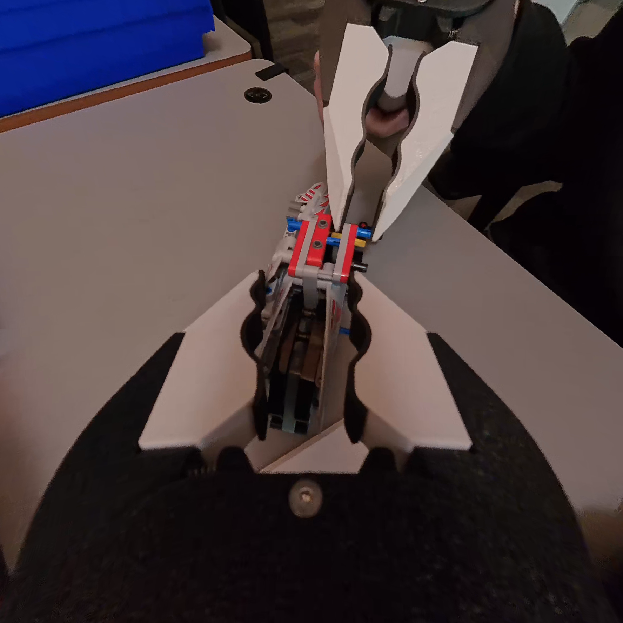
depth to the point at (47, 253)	23.9 cm.
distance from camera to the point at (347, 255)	15.4 cm.
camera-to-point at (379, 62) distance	14.2 cm.
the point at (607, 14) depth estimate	222.2 cm.
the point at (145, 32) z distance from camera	32.1 cm.
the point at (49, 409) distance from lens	19.2 cm.
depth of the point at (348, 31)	14.1 cm.
